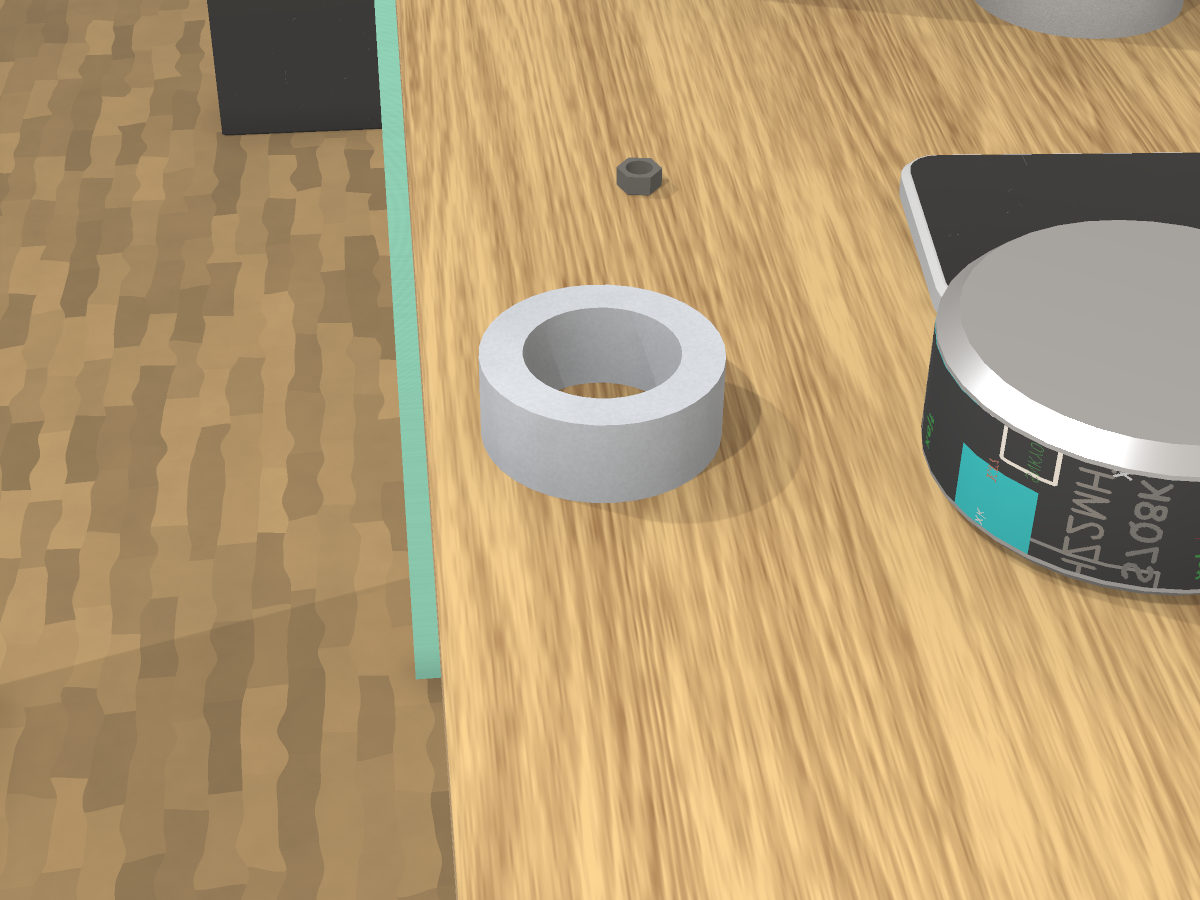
> is the camera less than 59 centimetres away from the spot at (502, 705)
Format: JSON
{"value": true}
> is the camera less than 95 centimetres away from the nut located at (639, 176)
Format: JSON
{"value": true}
> is the camera less than 470 centimetres away from the spot at (401, 515)
Format: JSON
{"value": true}
> is the camera less than 69 centimetres away from the spot at (1144, 719)
Format: JSON
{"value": true}
> is the camera less than 300 centimetres away from the spot at (208, 238)
Format: JSON
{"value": true}
> is the camera less than 20 centimetres away from the spot at (1197, 470)
Format: JSON
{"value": false}
